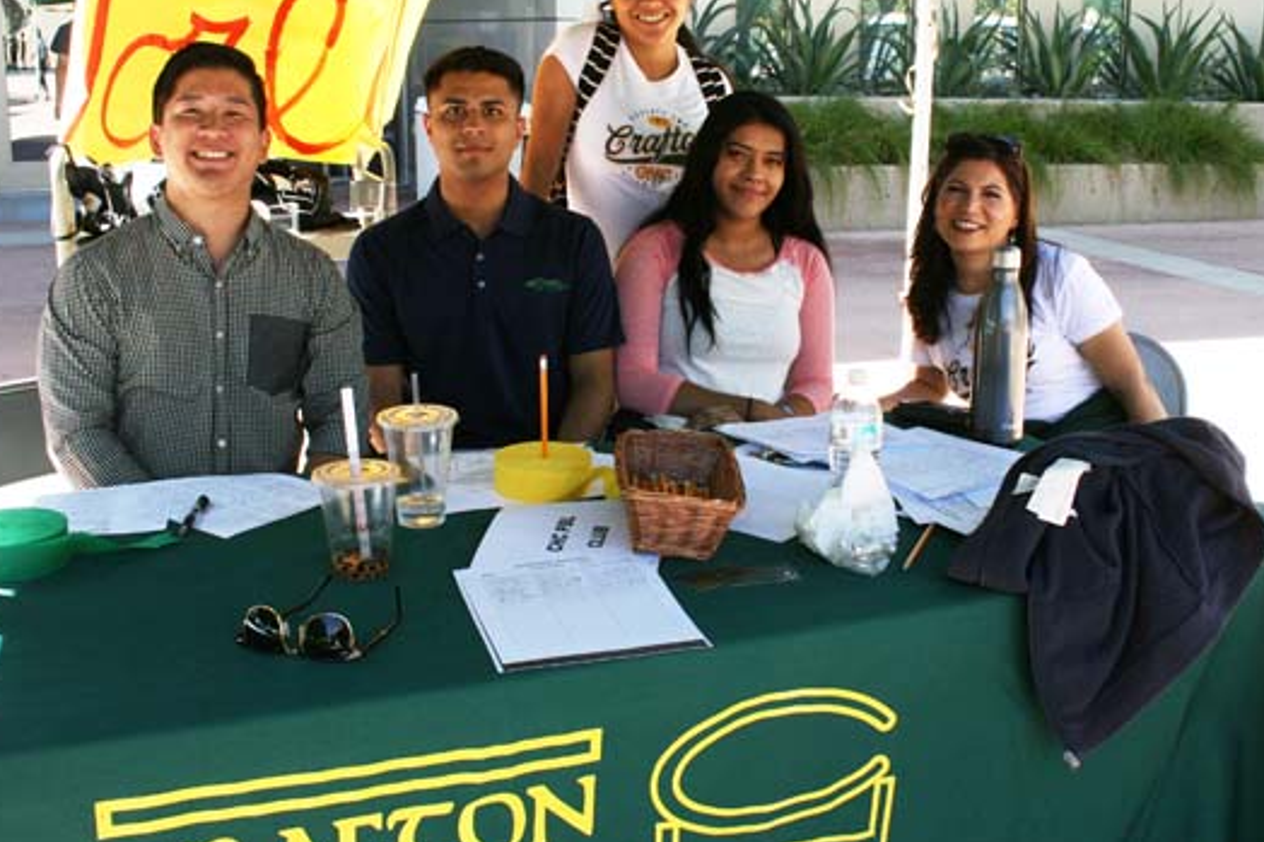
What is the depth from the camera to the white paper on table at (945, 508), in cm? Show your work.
Opposite edges: (894, 496), (996, 493)
Real span across the view ≈ 16.6 cm
Apparent span = √((996 - 894)² + (496 - 493)²) = 102 px
Focal length ≈ 1390 px
Depth = focal length × real span / apparent span = 1390 × 16.6 / 102 = 226.2 cm
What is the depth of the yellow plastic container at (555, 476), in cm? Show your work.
Opposite edges: (492, 477), (612, 465)
Real span across the view ≈ 20.1 cm
Apparent span = √((612 - 492)² + (477 - 465)²) = 121 px
Depth = focal length × real span / apparent span = 1390 × 20.1 / 121 = 230.9 cm
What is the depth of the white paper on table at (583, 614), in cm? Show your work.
Opposite edges: (453, 575), (710, 644)
Real span across the view ≈ 35.2 cm
Apparent span = √((710 - 453)² + (644 - 575)²) = 266 px
Depth = focal length × real span / apparent span = 1390 × 35.2 / 266 = 183.9 cm
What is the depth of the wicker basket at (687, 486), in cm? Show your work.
Opposite edges: (619, 494), (746, 494)
Real span across the view ≈ 19.4 cm
Apparent span = 746 - 619 = 127 px
Depth = focal length × real span / apparent span = 1390 × 19.4 / 127 = 212.3 cm
